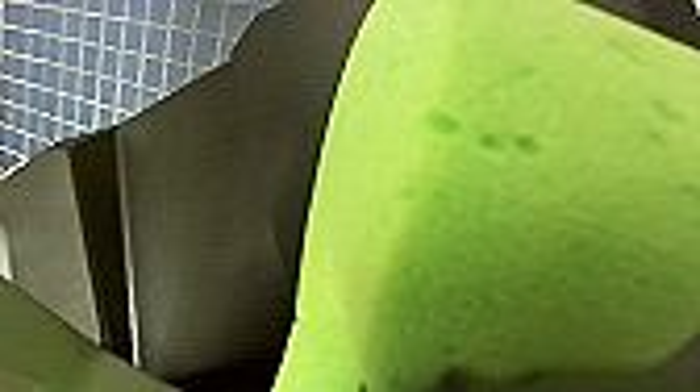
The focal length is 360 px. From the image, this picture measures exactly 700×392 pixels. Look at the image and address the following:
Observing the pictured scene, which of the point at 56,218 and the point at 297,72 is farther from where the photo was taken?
the point at 56,218

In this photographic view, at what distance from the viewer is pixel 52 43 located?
0.700m

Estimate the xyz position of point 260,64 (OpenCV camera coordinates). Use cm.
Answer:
(-5.1, -8.7, 23.4)

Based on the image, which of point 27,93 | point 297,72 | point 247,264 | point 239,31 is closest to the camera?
point 297,72

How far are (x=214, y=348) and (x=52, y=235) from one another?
0.192 meters

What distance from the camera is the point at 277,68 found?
0.228 meters

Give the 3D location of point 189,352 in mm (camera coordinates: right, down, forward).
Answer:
(-124, 126, 299)

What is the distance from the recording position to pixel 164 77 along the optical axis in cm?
60.8

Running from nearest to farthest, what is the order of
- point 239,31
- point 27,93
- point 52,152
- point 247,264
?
point 247,264
point 52,152
point 239,31
point 27,93

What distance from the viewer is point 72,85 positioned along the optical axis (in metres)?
0.695

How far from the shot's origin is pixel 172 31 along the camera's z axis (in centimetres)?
58.9

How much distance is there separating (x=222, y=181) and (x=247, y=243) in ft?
0.184

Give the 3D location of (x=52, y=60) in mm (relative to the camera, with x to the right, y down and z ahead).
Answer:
(-563, -272, 707)

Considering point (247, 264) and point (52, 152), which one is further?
point (52, 152)

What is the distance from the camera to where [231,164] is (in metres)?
0.290

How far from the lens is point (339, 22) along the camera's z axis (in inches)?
8.25

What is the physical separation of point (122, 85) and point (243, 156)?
1.667 feet

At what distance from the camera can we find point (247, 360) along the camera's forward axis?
277mm

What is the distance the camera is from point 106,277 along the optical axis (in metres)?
0.320

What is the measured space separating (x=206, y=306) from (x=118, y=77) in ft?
1.800

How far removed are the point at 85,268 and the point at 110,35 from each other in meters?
0.515

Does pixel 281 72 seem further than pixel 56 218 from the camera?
No
